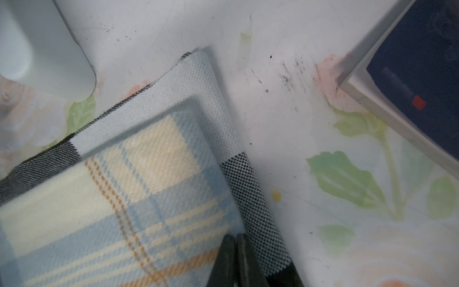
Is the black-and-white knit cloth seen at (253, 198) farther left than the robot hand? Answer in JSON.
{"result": false}
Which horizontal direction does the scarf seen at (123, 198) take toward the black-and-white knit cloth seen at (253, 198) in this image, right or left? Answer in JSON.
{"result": "right"}
